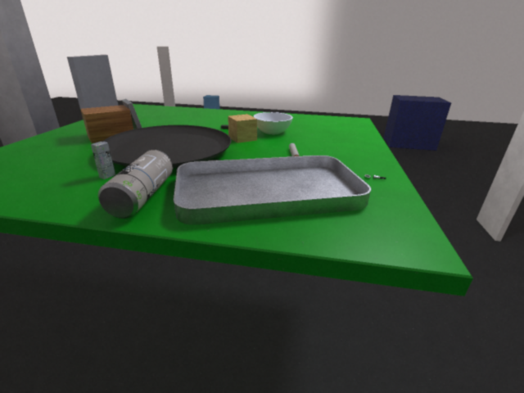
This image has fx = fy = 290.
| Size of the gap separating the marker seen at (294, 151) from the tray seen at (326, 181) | 1.1 cm |
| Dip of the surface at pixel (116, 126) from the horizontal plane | 90° |
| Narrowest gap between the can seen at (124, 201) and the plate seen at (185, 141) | 0.5 cm |
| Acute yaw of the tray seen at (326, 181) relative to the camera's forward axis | 78° |
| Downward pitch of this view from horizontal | 28° |
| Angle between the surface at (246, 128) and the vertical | 0° |
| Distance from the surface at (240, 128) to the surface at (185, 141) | 13.0 cm |
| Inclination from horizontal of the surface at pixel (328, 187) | 0° |
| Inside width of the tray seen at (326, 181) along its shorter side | 15.8 cm |
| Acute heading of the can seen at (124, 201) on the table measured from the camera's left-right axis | 85° |
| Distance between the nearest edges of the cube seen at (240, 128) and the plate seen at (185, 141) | 2.1 cm |
